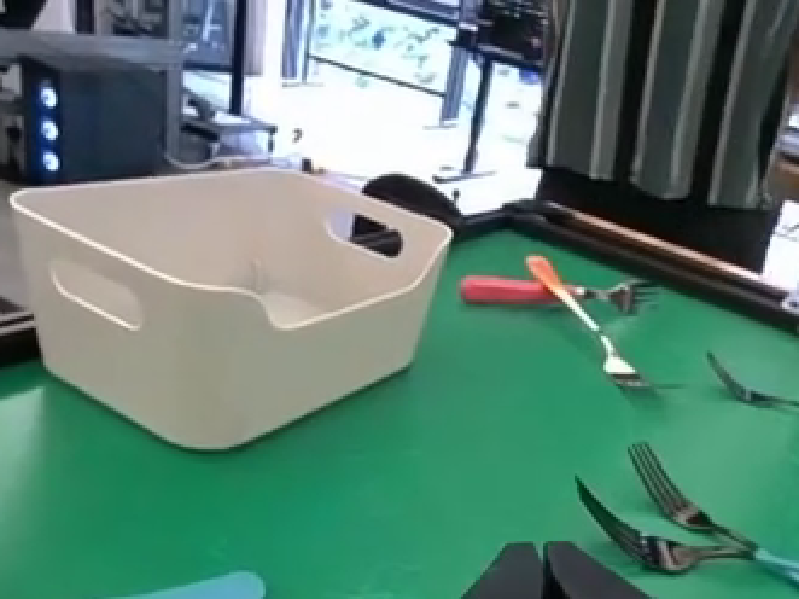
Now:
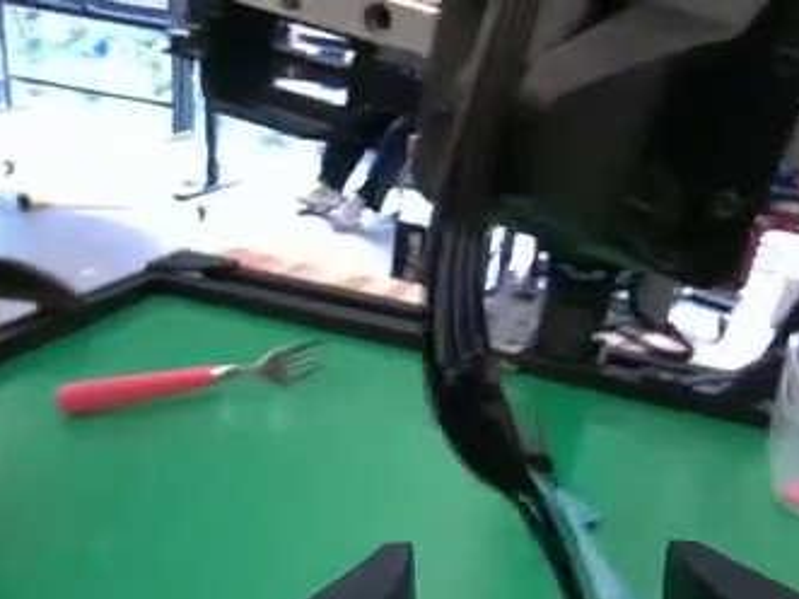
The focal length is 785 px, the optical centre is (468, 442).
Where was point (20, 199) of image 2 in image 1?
[304, 163]
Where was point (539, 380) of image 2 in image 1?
out of view
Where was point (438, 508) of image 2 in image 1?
[770, 427]
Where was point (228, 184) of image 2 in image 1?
[481, 173]
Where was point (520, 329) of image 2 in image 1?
out of view
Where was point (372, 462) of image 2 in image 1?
[709, 383]
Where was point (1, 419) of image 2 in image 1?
hidden
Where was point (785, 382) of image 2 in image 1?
out of view
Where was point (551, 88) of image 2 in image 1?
moved
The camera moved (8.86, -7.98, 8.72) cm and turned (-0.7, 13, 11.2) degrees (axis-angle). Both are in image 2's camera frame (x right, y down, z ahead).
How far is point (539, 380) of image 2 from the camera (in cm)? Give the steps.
In image 1: out of view, so can't triangulate
Depth ~ 63.2 cm
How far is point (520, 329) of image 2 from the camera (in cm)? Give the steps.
In image 1: out of view, so can't triangulate
Depth ~ 68.6 cm
